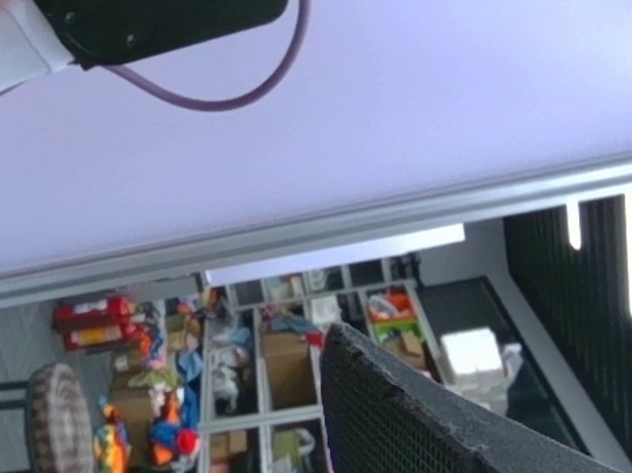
relative depth the point at (565, 366) wrt the point at (333, 381) (metres):
5.26
est. distance the point at (565, 366) to the point at (333, 381) (metres):
5.48
estimated depth of the point at (371, 295) (metres):
5.97
